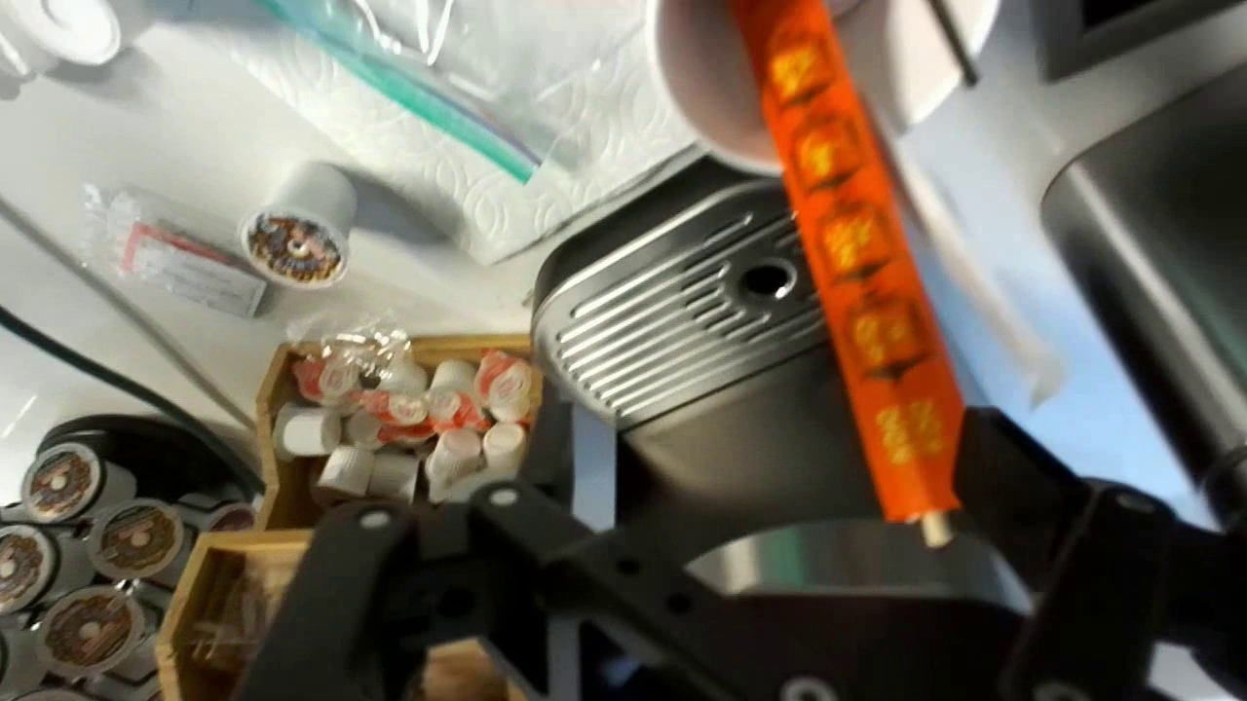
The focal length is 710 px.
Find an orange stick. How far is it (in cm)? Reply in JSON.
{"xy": [881, 319], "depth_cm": 18.7}
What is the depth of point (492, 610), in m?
0.116
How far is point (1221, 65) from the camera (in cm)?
31.8
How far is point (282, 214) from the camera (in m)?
0.323
